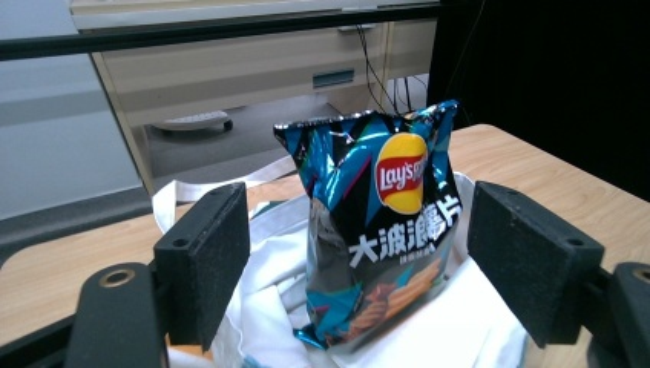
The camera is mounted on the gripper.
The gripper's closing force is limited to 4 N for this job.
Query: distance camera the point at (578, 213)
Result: ~45.6 cm
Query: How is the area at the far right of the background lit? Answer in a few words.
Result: Very dark, almost black
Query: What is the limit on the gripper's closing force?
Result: The closing force is limited to 4 N.
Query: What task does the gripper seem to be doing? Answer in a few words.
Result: Picking up or placing a bag of chips
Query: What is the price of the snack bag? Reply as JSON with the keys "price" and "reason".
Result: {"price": null, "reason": "The price can't be told from the photo."}
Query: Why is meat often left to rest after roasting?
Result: Resting lets the juices settle back through the meat, so less runs out when it is cut.
